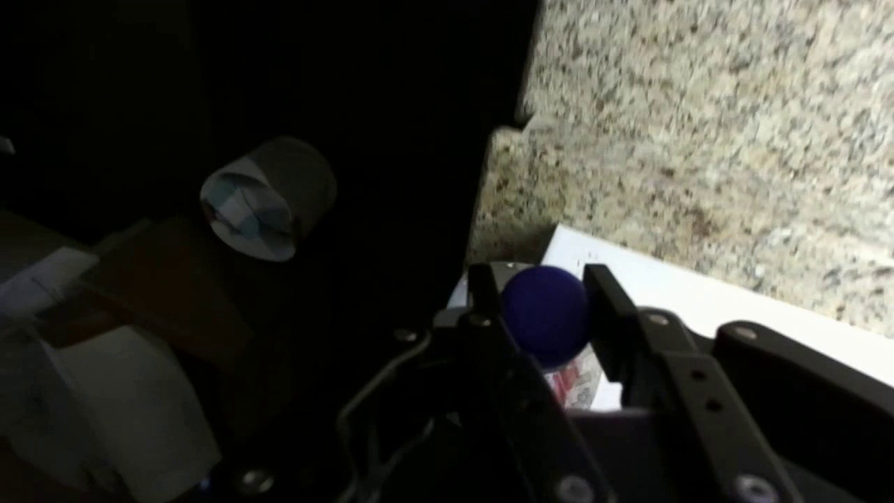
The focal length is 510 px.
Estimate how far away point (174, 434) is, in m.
2.36
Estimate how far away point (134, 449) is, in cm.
225.5
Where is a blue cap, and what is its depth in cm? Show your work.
Position in the image: (545, 294)
Edges: (526, 269), (571, 359)
Size in pixels = √((571 − 526)² + (359 − 269)²) = 101 px
Actual size ≈ 2.9 cm
Distance = focal length × actual size / size in pixels = 510 × 2.9 / 101 = 14.6 cm
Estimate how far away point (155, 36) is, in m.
1.91
